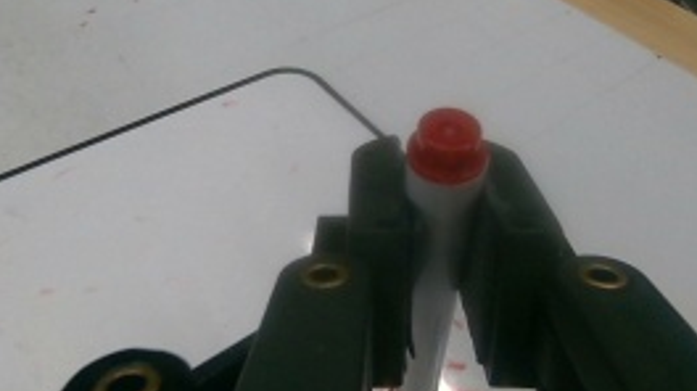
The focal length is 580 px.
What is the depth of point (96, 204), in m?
0.212
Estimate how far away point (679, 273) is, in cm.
21.4
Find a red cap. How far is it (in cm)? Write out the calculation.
Pixel: (447, 151)
Endpoints: (407, 146), (484, 146)
Apparent size = 484 - 407 = 77 px
Actual size ≈ 1.1 cm
Distance = focal length × actual size / apparent size = 580 × 1.1 / 77 = 8.3 cm
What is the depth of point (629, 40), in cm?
32.2
